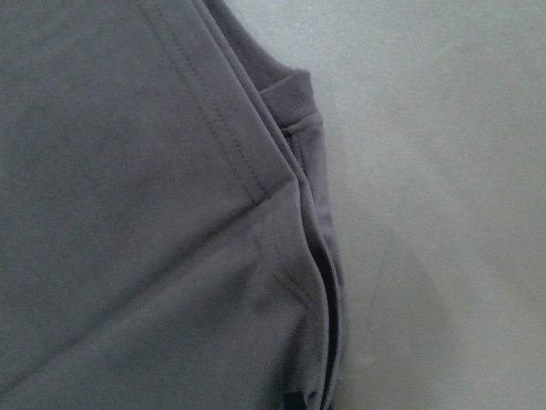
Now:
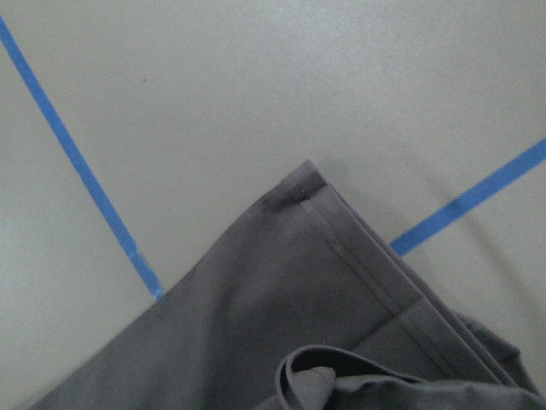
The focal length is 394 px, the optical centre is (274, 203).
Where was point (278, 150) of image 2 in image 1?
out of view
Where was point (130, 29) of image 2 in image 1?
out of view
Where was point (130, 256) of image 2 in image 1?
out of view
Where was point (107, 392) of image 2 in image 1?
out of view
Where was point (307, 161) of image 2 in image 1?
out of view
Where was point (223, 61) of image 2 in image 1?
out of view
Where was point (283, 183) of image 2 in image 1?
out of view
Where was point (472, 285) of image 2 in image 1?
out of view
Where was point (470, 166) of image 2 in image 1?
out of view
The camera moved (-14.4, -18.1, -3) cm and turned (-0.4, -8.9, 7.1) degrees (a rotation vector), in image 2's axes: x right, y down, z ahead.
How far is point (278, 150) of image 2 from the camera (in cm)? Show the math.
Same point in image 1: out of view, so can't triangulate
Estimated depth: about 24.3 cm
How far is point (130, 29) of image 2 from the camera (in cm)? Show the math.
Same point in image 1: out of view, so can't triangulate
Estimated depth: about 27.4 cm
